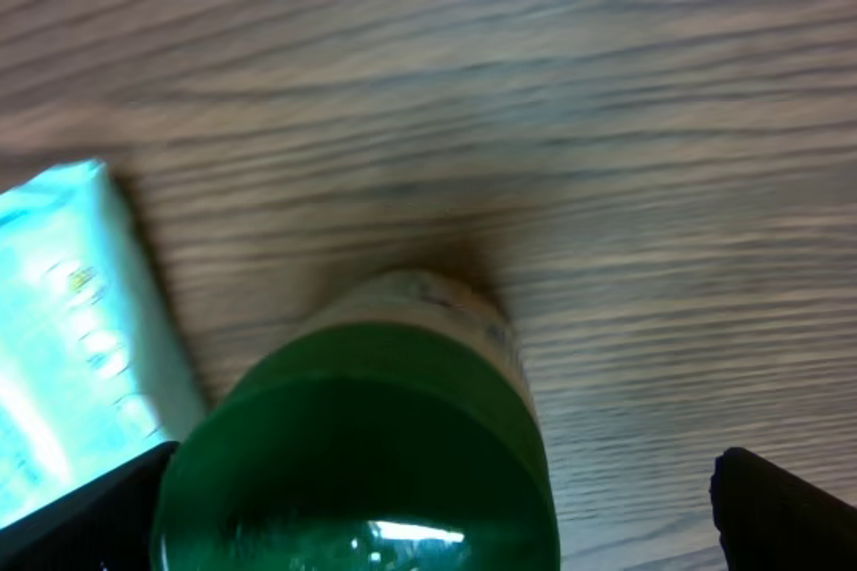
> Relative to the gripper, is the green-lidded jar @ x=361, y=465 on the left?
Yes.
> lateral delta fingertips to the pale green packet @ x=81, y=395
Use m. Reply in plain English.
0.104 metres to the left to line up with the pale green packet @ x=81, y=395.
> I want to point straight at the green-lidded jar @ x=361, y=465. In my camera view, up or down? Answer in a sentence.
Camera frame says up.
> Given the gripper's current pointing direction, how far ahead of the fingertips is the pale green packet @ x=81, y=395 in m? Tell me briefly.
About 0.040 metres, forward only.
